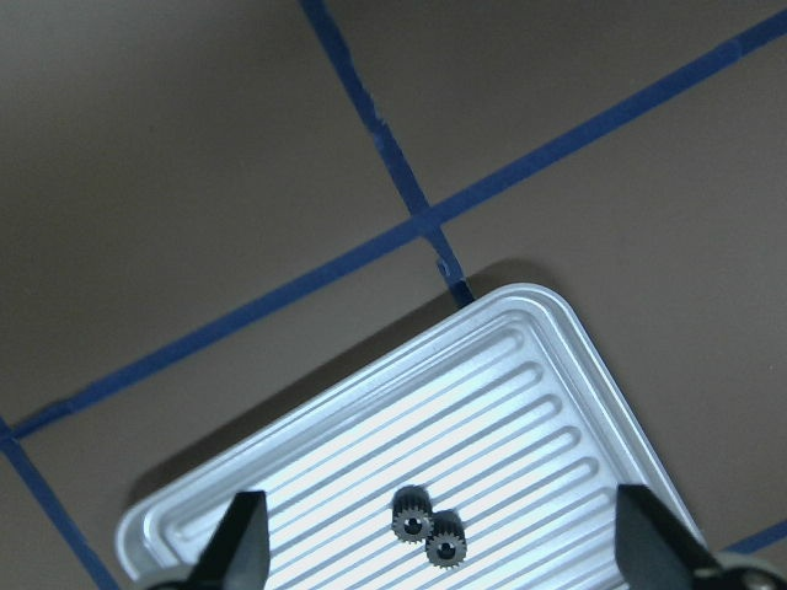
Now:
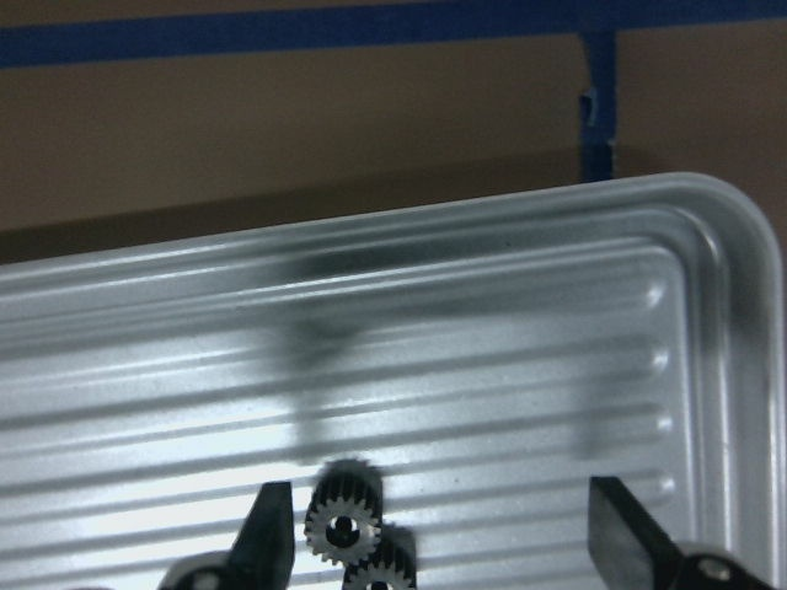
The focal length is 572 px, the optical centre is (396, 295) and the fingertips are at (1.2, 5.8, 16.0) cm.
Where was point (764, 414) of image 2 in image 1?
[601, 378]
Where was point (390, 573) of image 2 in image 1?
[446, 537]
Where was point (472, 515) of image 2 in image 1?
[480, 489]
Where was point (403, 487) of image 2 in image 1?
[437, 490]
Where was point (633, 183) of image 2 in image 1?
[486, 297]
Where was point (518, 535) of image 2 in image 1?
[509, 489]
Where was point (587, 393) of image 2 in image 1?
[510, 404]
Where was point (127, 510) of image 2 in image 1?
[302, 558]
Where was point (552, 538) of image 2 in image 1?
[529, 483]
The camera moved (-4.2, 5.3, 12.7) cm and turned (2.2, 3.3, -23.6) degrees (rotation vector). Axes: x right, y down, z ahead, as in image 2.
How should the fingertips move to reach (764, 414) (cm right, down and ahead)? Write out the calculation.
Same point in image 1: (601, 378)
Lens distortion: small
Corrected for the turn = (601, 378) rotated by (-2.2, -3.3, 23.6) degrees = (513, 467)
Disparity in x = 513 - 764 = -251 px
Pixels from centre = 513 - 396 = 117 px
Depth = (focal length * move right - pixels from centre * move ahead) / disparity = (572 * (-4.2) - 117 * 12.7) / (-251) = (-2402.4 - 1485.9) / (-251) = -3888.3 / (-251) = 15.5 cm
Right of the camera = (x - centre x) * depth / focal length = (764 - 396) * 15.5 / 572 = 10.0 cm
Down from the camera = (y - centre y) * depth / focal length = (414 - 295) * 15.5 / 572 = 3.2 cm
Offset = (right, down, depth) - fingertips = (10.0, 3.2, 15.5) - (1.2, 5.8, 16.0) = (8.8, -2.6, -0.5) cm
If I closed now, would that point be between the fingertips? no
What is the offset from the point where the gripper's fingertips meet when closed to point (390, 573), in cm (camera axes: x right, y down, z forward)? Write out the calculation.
Same point in image 1: (446, 537)
Lens distortion: small
Corrected for the turn = (446, 537) rotated by (-2.2, -3.3, 23.6) degrees = (307, 556)
Disparity in x = 307 - 390 = -83 px
Pixels from centre = 307 - 396 = -89 px
Depth = (focal length * move right - pixels from centre * move ahead) / disparity = (572 * (-4.2) - (-89) * 12.7) / (-83) = (-2402.4 - (-1130.3)) / (-83) = -1272.1 / (-83) = 15.3 cm
Right of the camera = (x - centre x) * depth / focal length = (390 - 396) * 15.3 / 572 = -0.2 cm
Down from the camera = (y - centre y) * depth / focal length = (573 - 295) * 15.3 / 572 = 7.4 cm
Offset = (right, down, depth) - fingertips = (-0.2, 7.4, 15.3) - (1.2, 5.8, 16.0) = (-1.4, 1.6, -0.7) cm
If I closed now, would that point be between the fingertips? maybe
